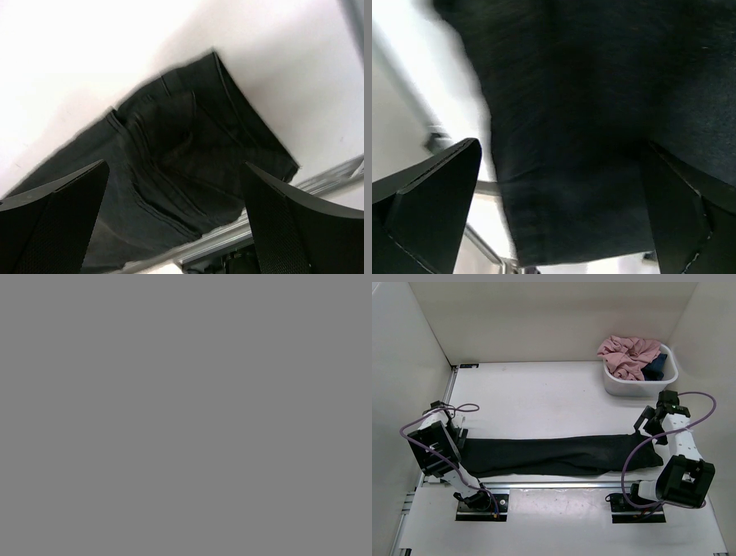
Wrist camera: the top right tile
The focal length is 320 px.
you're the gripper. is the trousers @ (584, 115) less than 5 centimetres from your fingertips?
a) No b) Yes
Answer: b) Yes
